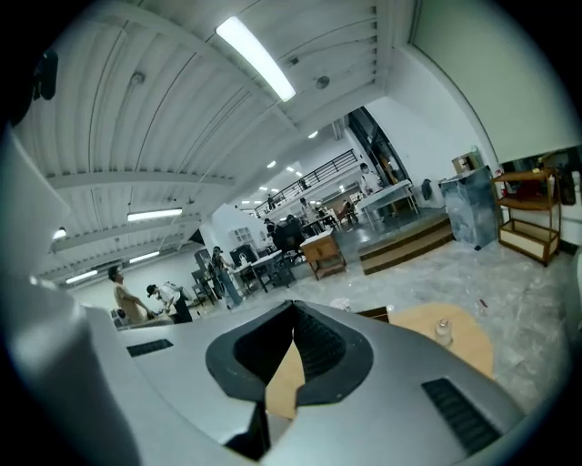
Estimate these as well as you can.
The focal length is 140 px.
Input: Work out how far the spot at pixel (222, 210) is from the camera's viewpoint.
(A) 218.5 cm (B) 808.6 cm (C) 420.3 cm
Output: (C)
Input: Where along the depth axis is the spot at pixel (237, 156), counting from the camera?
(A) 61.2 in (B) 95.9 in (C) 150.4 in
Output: (B)
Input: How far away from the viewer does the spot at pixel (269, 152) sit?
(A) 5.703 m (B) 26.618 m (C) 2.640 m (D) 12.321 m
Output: (C)
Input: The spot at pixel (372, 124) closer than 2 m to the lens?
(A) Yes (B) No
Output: (B)
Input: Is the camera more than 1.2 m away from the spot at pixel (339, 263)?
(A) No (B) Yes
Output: (B)
